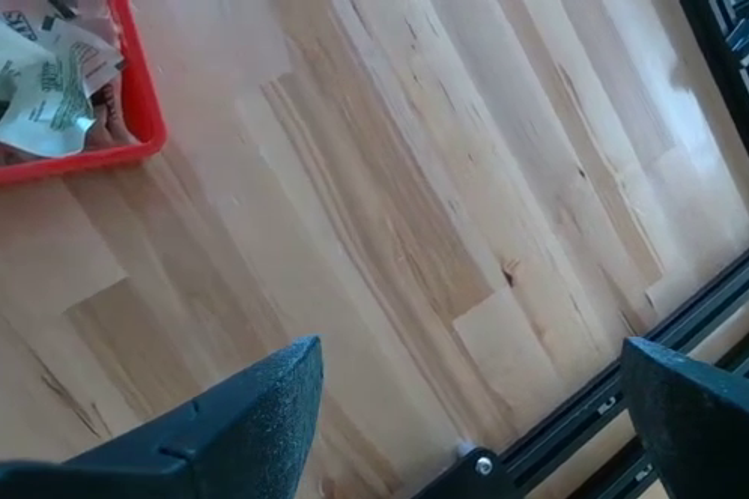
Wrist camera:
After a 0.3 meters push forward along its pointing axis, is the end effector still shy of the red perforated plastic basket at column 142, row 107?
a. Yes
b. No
b
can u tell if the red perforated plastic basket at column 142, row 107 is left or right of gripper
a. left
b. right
a
